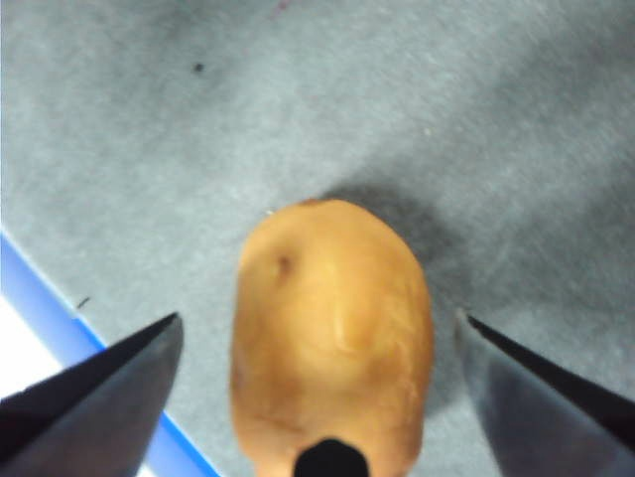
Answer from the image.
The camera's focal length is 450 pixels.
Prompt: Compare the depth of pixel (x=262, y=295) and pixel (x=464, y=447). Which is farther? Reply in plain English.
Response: The more distant is pixel (x=464, y=447).

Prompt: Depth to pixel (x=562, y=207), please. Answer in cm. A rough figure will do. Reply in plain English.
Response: 14 centimetres from the camera.

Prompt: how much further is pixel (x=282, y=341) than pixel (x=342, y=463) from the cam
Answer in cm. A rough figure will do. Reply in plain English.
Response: Approximately 3 centimetres.

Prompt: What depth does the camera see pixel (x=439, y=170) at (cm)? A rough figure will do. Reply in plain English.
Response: It's 15 centimetres away.

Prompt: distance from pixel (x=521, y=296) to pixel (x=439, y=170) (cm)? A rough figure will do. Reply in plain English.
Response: ~5 centimetres

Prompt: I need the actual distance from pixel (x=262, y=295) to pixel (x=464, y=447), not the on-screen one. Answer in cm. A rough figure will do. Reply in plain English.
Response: My estimate is 11 centimetres.

